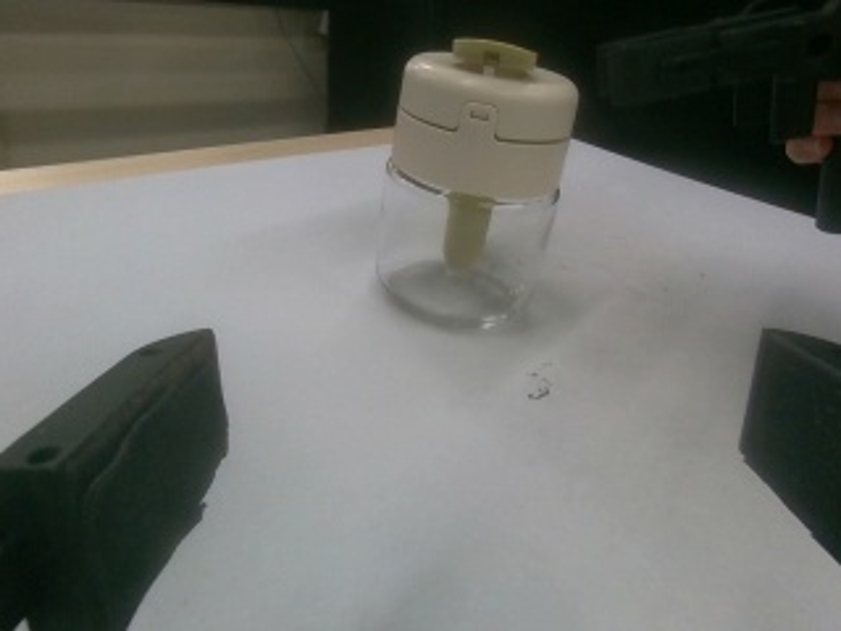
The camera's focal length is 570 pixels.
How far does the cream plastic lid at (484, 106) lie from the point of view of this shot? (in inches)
8.8 in
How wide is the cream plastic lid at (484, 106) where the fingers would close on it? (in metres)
0.071 m
